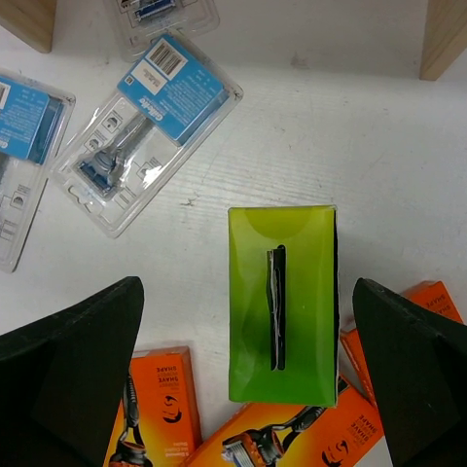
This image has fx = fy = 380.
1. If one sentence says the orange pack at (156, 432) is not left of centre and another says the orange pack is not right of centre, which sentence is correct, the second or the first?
the second
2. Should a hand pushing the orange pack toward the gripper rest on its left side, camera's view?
yes
